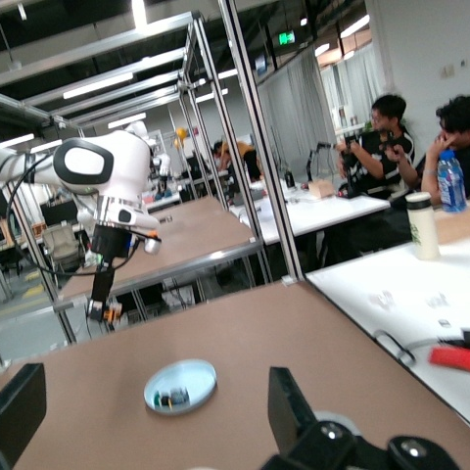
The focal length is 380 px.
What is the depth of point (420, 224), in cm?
120.9
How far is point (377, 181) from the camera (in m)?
2.542
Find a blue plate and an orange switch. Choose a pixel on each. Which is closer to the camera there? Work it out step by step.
Blue plate: pixel (199, 373), depth ≈ 96.1 cm
Orange switch: pixel (107, 313), depth ≈ 83.2 cm
Comparison: 83.2 < 96.1
Answer: orange switch
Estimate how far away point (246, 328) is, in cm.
114.9
